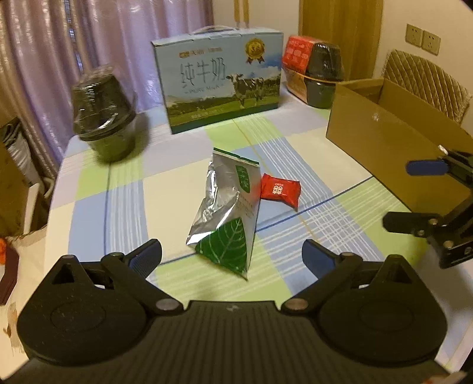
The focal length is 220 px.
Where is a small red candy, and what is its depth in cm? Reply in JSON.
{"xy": [275, 188], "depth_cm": 32.5}
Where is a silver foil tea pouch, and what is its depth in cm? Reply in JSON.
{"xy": [222, 229], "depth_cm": 25.4}
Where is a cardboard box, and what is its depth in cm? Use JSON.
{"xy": [214, 76], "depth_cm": 40.8}
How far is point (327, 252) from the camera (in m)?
0.106
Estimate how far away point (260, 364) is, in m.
0.038
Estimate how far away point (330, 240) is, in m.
0.281
